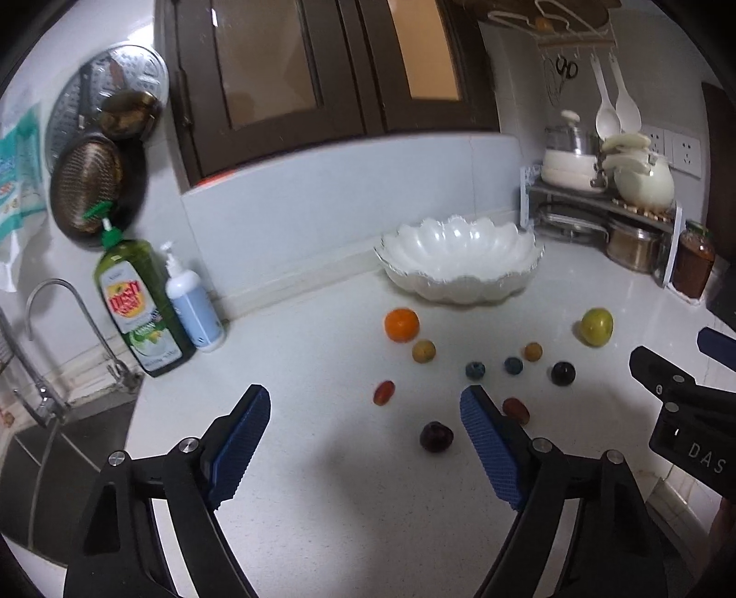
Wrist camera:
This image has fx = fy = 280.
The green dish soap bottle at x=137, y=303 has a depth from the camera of 12.6 inches.
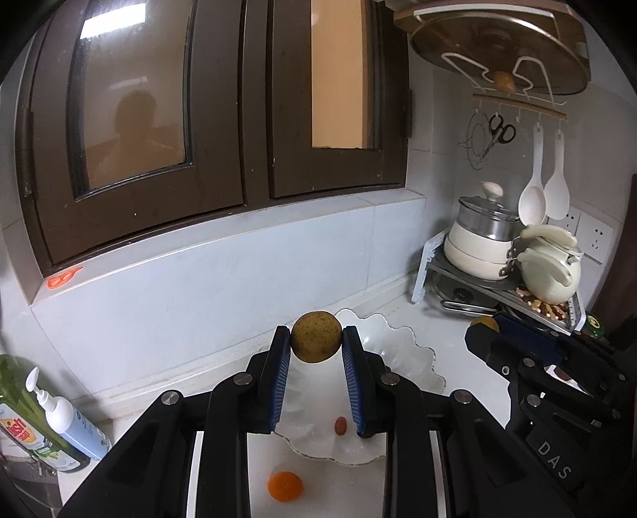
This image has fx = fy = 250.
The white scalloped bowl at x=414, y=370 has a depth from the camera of 14.1 inches.
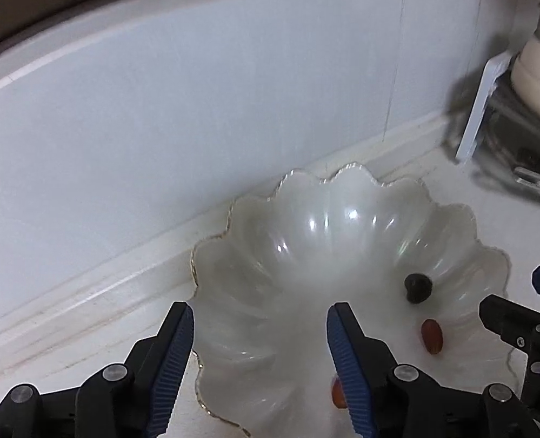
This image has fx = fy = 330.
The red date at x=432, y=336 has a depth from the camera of 10.1 inches.
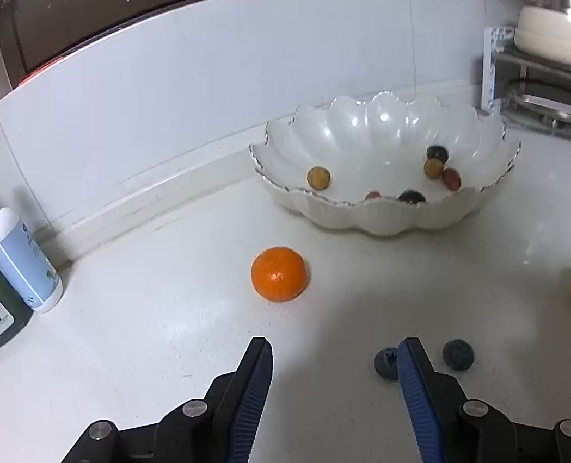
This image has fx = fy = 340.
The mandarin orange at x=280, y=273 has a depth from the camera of 9.9 inches.
